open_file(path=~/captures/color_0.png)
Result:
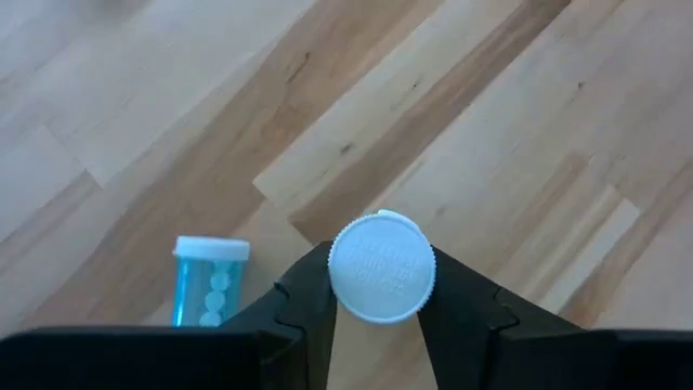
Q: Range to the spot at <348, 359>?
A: 14.1 cm
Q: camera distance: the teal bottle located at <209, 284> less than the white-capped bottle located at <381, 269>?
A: no
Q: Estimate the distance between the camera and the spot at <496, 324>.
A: 6.0 cm
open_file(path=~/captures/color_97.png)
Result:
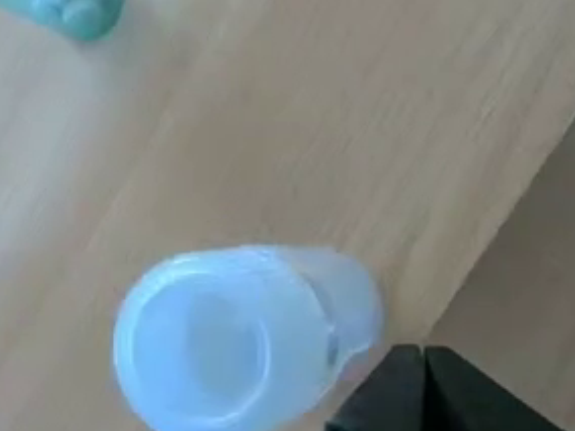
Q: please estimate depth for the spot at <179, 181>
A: 17.1 cm
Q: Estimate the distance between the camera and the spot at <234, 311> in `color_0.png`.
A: 13.7 cm
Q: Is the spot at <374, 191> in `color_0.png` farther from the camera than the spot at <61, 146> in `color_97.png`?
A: no
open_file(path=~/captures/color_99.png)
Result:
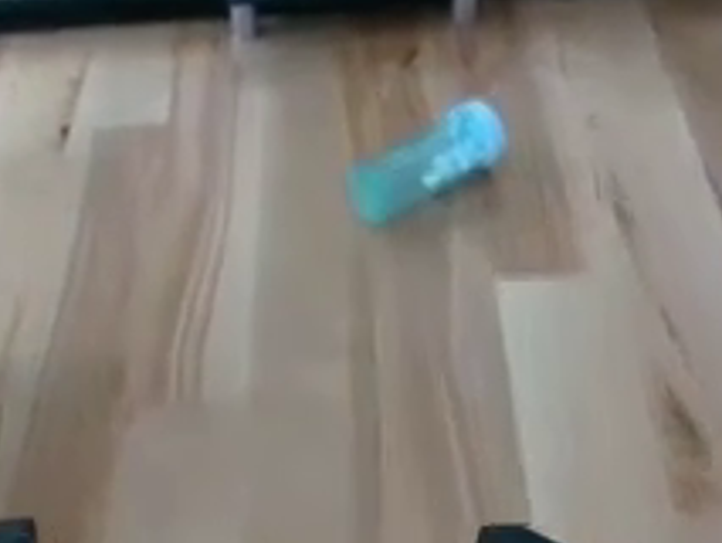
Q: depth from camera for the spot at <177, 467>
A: 35.4 cm
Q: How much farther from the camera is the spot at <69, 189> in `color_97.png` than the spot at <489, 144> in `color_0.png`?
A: 2.4 cm
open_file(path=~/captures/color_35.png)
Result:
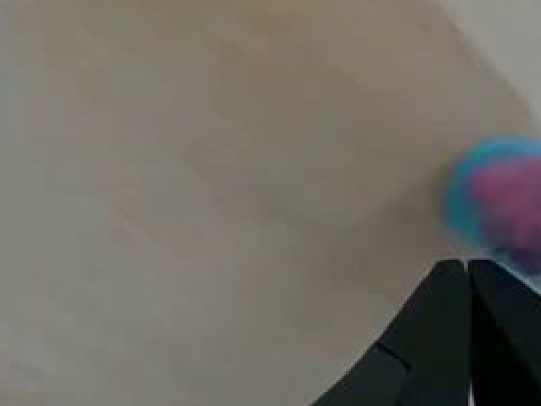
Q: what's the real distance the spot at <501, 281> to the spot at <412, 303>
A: 1.6 cm
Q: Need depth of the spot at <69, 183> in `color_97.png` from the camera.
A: 18.2 cm
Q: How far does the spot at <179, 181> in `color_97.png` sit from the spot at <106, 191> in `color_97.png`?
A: 2.1 cm
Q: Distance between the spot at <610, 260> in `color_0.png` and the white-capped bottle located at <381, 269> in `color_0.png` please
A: 12.7 cm
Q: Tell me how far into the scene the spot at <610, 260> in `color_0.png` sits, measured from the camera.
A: 15.1 cm
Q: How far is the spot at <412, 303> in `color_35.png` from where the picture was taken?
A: 8.5 cm
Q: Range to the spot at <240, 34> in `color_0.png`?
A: 16.3 cm
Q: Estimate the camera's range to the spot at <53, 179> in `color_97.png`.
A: 18.3 cm
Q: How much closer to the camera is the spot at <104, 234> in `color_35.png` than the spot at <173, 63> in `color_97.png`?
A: 5.7 cm
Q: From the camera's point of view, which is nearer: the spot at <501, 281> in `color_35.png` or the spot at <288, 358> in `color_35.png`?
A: the spot at <501, 281> in `color_35.png`
